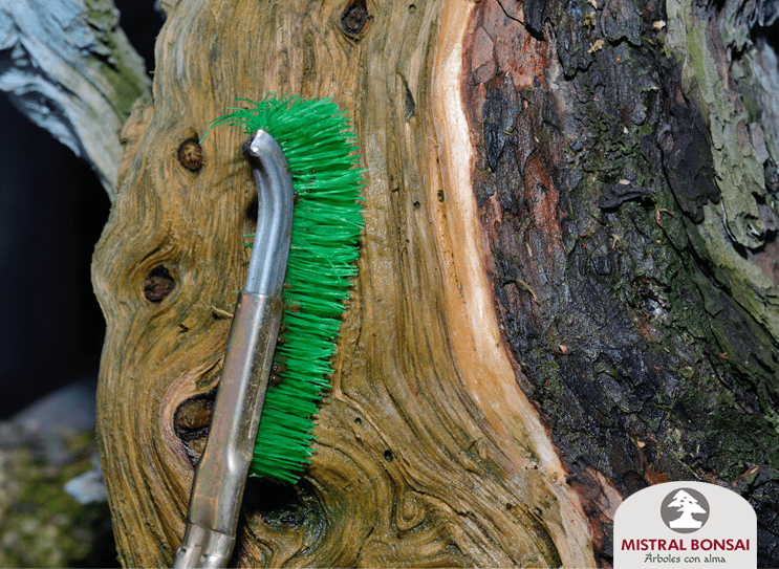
The longest visible dimension of the small hole in bark at 194,423 is 1.2 centimetres.
